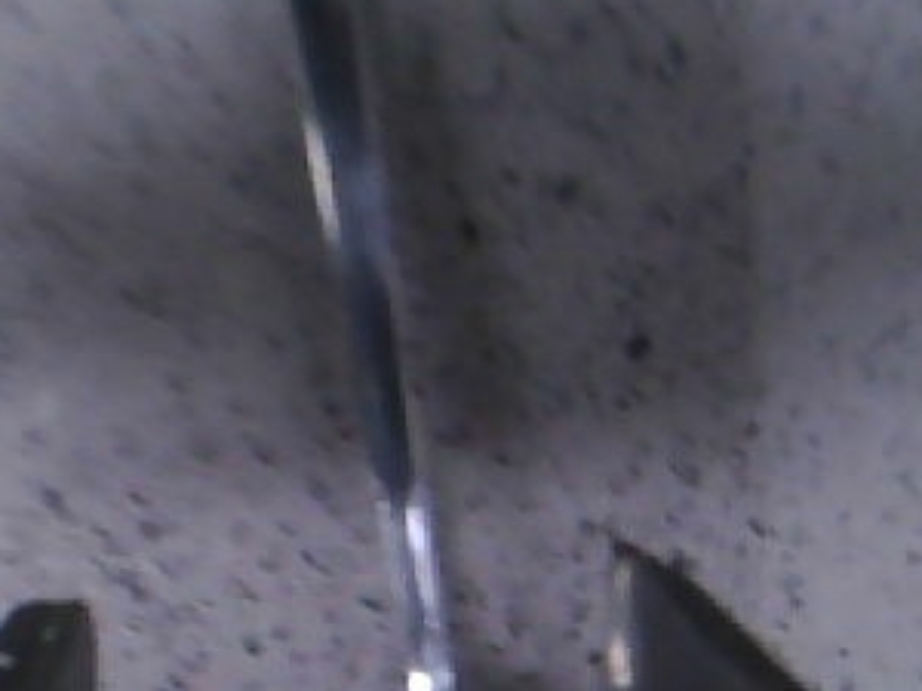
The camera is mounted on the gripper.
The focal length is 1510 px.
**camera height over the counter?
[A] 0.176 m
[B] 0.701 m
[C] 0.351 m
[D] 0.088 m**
[A]

